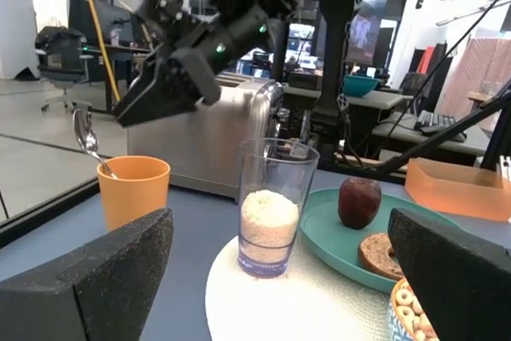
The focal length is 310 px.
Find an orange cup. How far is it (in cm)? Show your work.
Location: (133, 193)
Opposite edges: (101, 196), (168, 184)
Size in the image = √((168 − 101)² + (196 − 184)²) = 68 px
True size ≈ 7.5 cm
Depth = focal length × true size ÷ size in the image = 310 × 7.5 ÷ 68 = 34.2 cm
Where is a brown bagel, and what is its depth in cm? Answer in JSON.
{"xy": [376, 251], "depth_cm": 39.7}
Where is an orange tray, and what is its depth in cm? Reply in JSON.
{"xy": [453, 188], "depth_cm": 59.8}
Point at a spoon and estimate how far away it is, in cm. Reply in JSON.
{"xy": [81, 116], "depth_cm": 33.0}
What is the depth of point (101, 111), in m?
4.262
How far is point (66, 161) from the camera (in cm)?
273.5
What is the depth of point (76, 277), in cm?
6.0
